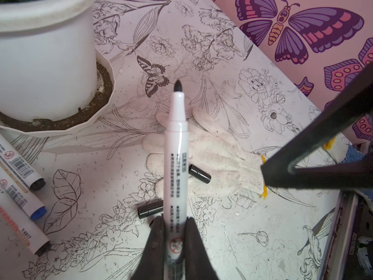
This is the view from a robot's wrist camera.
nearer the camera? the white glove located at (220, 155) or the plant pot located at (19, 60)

The plant pot.

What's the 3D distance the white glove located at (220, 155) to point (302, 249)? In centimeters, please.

18.8 cm.

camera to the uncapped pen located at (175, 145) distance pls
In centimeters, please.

7.9 cm.

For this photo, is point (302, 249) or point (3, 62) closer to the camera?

Point (3, 62).

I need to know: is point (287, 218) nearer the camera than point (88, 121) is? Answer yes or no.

No.

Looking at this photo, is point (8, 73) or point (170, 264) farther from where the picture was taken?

Point (8, 73).

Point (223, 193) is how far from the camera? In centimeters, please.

24.7 cm.

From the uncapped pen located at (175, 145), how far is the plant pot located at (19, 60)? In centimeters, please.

14.0 cm.

